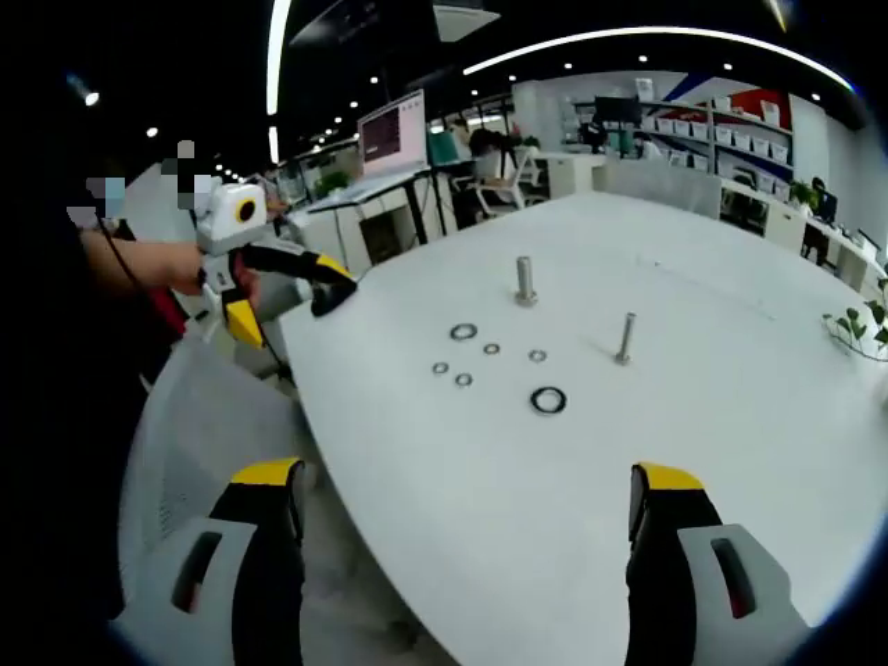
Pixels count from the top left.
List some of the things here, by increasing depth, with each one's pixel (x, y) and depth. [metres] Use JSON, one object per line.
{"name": "silver metal bolt", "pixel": [525, 296], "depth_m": 0.377}
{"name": "laptop", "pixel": [393, 146], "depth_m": 0.709}

